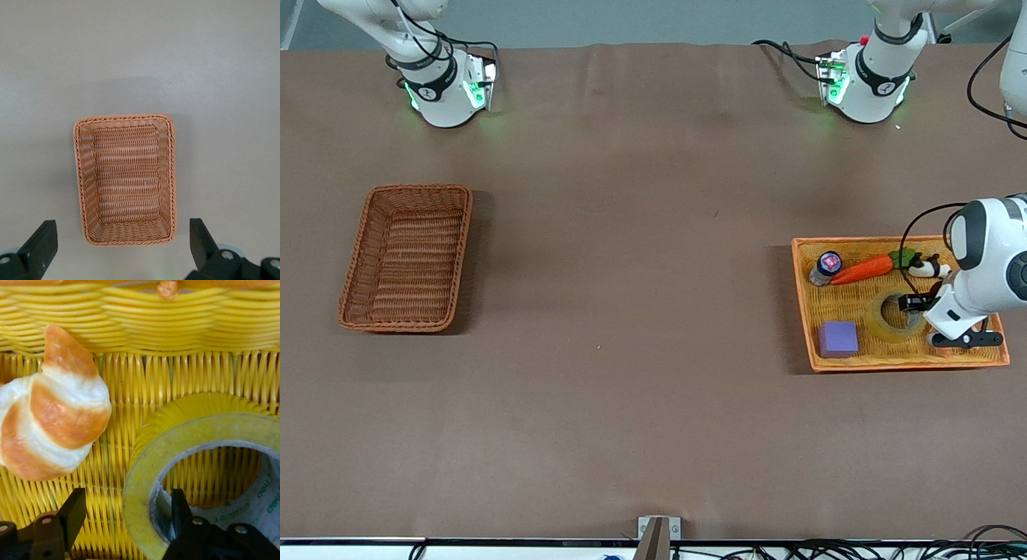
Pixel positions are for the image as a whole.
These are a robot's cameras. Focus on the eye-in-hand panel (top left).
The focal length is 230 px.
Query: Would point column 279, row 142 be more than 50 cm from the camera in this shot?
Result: yes
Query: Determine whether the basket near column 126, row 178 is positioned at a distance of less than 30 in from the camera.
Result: yes
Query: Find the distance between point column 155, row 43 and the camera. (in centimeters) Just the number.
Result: 56.9
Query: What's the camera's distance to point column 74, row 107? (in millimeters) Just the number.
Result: 599
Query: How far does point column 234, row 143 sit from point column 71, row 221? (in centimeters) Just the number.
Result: 50.7
